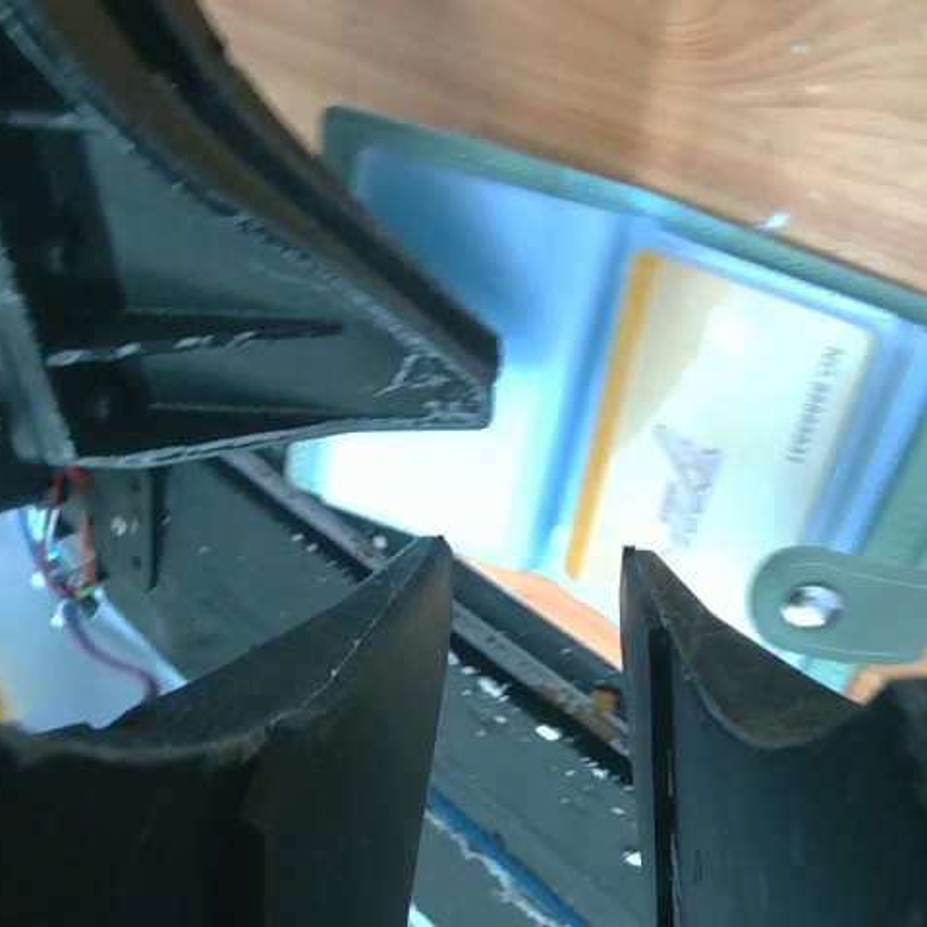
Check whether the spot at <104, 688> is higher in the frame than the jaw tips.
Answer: No.
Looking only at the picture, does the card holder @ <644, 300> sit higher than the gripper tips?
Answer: Yes.
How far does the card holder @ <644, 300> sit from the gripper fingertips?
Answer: Roughly 2.5 in.
